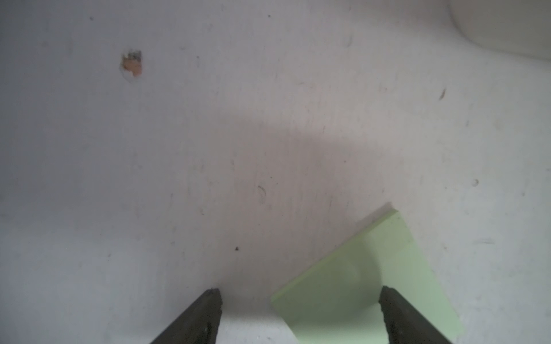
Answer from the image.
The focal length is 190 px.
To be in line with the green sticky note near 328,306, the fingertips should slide 2.0 centimetres to the right.
